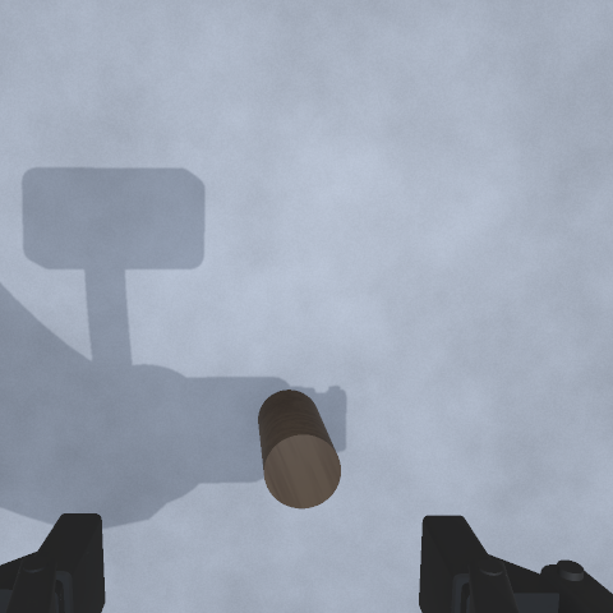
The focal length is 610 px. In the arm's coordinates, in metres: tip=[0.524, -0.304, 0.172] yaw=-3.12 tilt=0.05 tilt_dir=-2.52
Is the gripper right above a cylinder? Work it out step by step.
Cylinder: at (296, 451)
Going straight down, the gripper lands at: (249, 404)
Error right in the image ≈ 0.015 m
Error up in the image ≈ 0.001 m
Image right, in the arm's axes = (cos(yaw), sin(yaw)) = (cos(-3.12), sin(-3.12)) = (-1.000, -0.022)
Image up, in the arm's axes = (-sin(yaw), cos(yaw)) = (0.022, -1.000)
Move = error right × image right + error up × image up = 0.015 × (-1.000, -0.022) + 0.001 × (0.022, -1.000) = (-0.015, -0.001) m
Target = tip + move = (0.524, -0.304) + (-0.015, -0.001) = (0.509, -0.305) m
Distance to move = √((-0.015)² + (-0.001)²) = 0.015 m
Lined up (within 0.02 m)? 0.015 < 0.02, so yes
